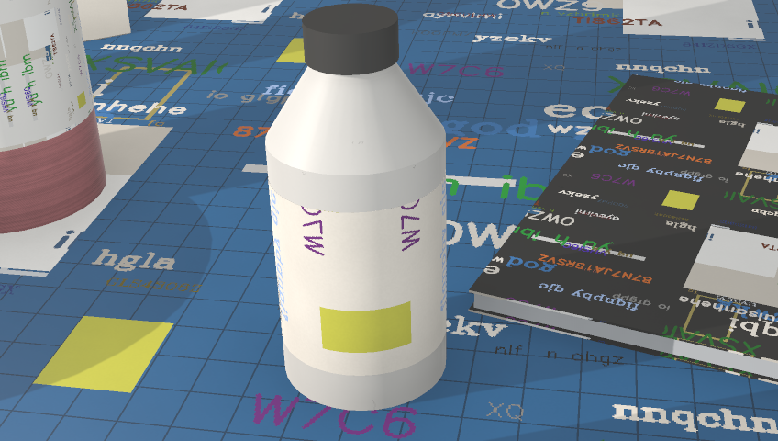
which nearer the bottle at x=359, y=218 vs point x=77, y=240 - the bottle at x=359, y=218
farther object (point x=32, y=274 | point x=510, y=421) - point x=32, y=274
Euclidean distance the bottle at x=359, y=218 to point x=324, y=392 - 0.072 m
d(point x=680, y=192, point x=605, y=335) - 0.111 m
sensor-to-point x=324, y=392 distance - 0.380 m
